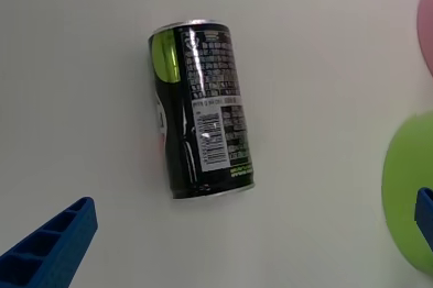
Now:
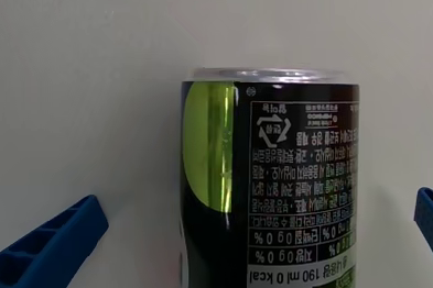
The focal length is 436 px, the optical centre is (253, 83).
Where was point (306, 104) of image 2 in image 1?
[204, 31]
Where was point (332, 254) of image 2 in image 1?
[227, 94]
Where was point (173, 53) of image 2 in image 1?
[139, 34]
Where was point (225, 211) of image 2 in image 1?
[178, 81]
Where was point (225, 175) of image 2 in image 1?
[175, 66]
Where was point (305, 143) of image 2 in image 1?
[206, 47]
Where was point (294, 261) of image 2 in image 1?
[210, 95]
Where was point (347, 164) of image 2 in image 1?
[227, 57]
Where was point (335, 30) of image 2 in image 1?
[219, 16]
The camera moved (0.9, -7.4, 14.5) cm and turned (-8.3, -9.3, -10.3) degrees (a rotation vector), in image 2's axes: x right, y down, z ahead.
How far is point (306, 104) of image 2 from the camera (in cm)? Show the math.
Same point in image 1: (204, 31)
Lens distortion: small
Corrected for the turn = (204, 31) rotated by (8.3, 9.3, 10.3) degrees = (290, -36)
Disparity in y = -36 - 104 = -140 px
Pixels from centre = -36 - 83 = -119 px
Depth = (focal length * move down - pixels from centre * move ahead) / disparity = (436 * (-7.4) - (-119) * 14.5) / (-140) = (-3226.4 - (-1725.5)) / (-140) = -1500.9 / (-140) = 10.7 cm
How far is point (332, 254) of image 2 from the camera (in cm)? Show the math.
Same point in image 1: (227, 94)
Lens distortion: small
Corrected for the turn = (227, 94) rotated by (8.3, 9.3, 10.3) degrees = (302, 32)
Disparity in y = 32 - 254 = -222 px
Pixels from centre = 32 - 83 = -51 px
Depth = (focal length * move down - pixels from centre * move ahead) / disparity = (436 * (-7.4) - (-51) * 14.5) / (-222) = (-3226.4 - (-739.5)) / (-222) = -2486.9 / (-222) = 11.2 cm
